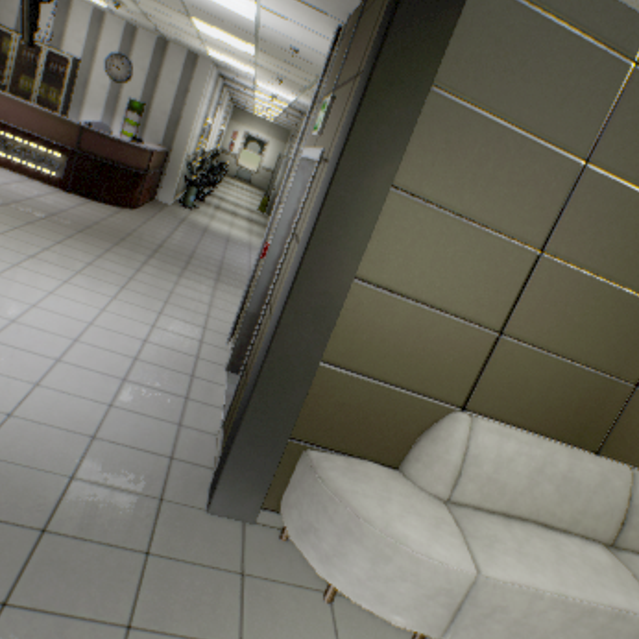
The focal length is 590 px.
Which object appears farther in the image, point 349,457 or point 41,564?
point 349,457

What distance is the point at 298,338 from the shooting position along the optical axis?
3216 mm

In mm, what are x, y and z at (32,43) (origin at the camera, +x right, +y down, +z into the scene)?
(-3510, -3338, 7922)

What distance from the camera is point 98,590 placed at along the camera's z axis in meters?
2.61

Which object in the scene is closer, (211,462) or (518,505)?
(518,505)

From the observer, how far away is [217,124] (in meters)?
22.5

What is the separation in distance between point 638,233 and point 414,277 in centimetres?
129

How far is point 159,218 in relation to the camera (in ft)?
40.4

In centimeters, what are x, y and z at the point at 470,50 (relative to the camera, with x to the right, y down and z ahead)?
(73, -126, 295)

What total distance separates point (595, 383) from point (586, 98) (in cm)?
160

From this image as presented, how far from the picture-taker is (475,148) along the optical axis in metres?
3.07

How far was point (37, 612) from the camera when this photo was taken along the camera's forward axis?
239 centimetres

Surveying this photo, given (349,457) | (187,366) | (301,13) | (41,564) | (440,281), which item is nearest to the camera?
(41,564)

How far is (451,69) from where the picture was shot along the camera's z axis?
2.96m

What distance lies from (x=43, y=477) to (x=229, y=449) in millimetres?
1009

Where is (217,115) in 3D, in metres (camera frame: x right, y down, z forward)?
(-3.38, -6.72, 21.02)

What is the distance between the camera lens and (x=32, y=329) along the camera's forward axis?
5035 mm

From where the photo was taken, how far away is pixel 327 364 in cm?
331

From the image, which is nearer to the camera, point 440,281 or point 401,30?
point 401,30

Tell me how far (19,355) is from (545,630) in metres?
4.01

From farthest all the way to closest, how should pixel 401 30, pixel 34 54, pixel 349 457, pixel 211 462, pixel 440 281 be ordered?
pixel 34 54
pixel 211 462
pixel 349 457
pixel 440 281
pixel 401 30

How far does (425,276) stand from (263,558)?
1.82 m

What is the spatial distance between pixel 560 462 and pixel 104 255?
6.51 metres
